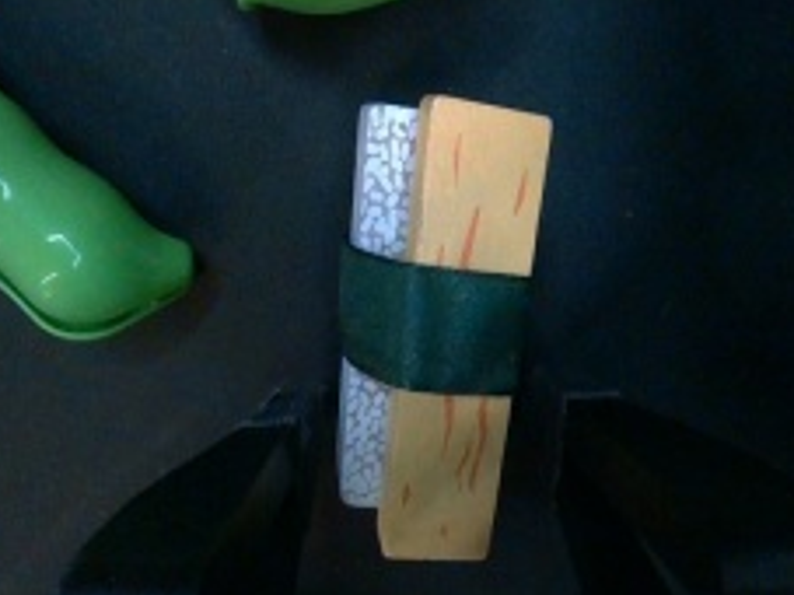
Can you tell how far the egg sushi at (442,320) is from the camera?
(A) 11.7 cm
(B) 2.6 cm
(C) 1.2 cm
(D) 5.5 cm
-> (A)
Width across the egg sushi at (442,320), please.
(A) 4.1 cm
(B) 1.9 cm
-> (A)
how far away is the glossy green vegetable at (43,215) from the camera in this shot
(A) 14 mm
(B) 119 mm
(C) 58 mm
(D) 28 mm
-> (B)
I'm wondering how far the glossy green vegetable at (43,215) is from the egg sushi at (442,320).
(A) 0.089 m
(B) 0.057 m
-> (A)
